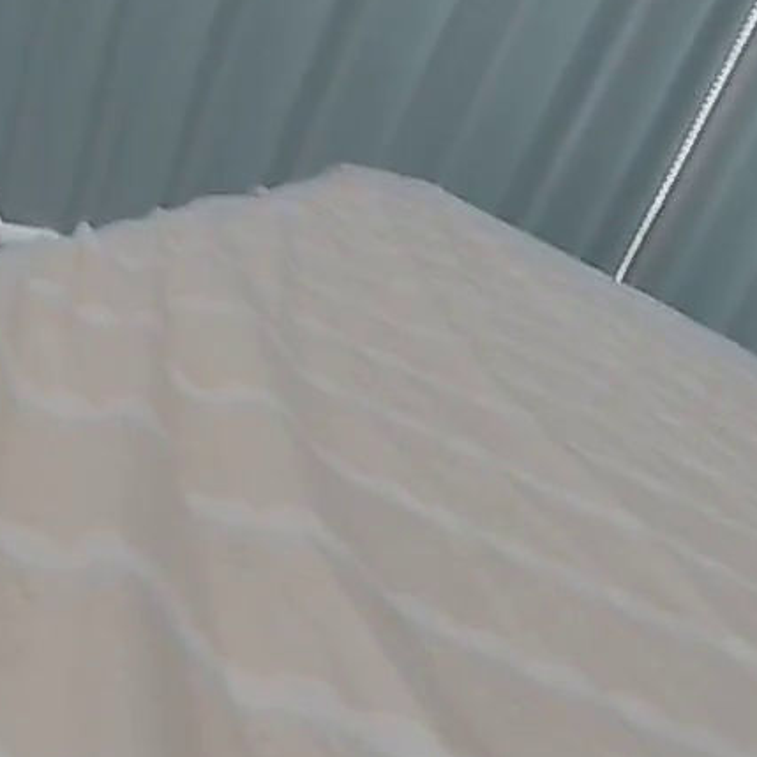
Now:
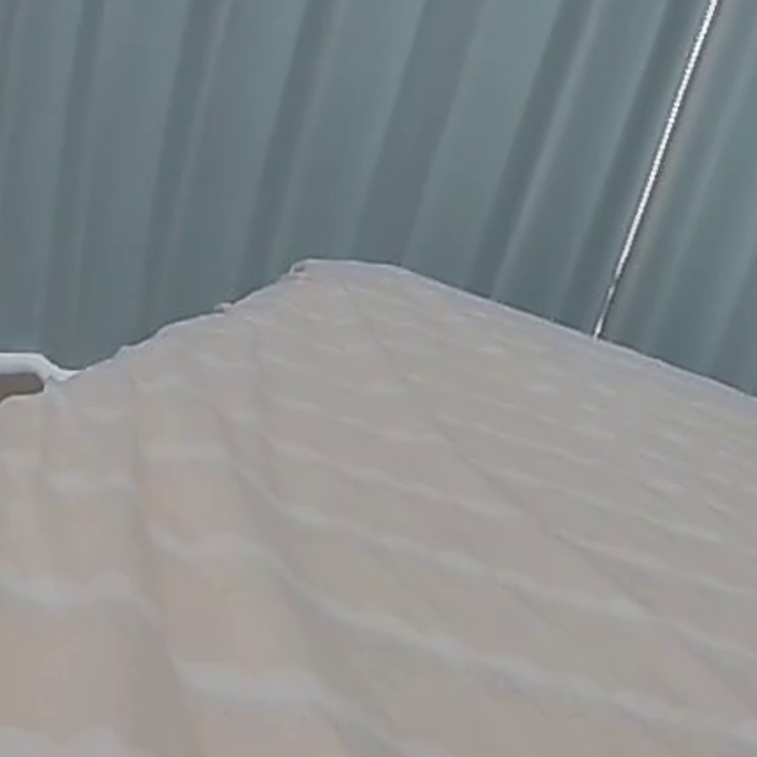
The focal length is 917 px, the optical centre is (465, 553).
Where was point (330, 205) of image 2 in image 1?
[371, 108]
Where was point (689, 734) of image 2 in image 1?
[673, 636]
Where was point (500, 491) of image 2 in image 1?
[512, 393]
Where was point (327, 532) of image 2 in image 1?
[341, 398]
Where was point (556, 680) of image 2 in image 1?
[550, 565]
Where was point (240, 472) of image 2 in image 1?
[262, 332]
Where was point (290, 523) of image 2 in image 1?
[306, 384]
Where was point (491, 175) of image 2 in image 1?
[535, 108]
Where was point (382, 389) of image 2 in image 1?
[406, 285]
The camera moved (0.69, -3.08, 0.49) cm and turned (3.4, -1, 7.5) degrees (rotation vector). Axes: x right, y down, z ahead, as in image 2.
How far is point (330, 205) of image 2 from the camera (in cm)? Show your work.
In image 1: (371, 108)
Lens distortion: too large to triangulate
Depth ≈ 142.9 cm
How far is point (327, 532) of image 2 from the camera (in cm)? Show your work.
In image 1: (341, 398)
Lens distortion: small
Corrected for the turn = (341, 398) rotated by (-3.4, 1, -7.5) degrees = (343, 470)
Parallax in y = 470 - 532 = -62 px
Pixels from centre = 470 - 553 = -83 px
Depth = (focal length · move down - pixels from centre · move ahead) / parallax = (917 · (-3.08) - (-83) · 0.49) / (-62) = (-2824.36 - (-40.67)) / (-62) = -2783.69 / (-62) = 44.9 cm
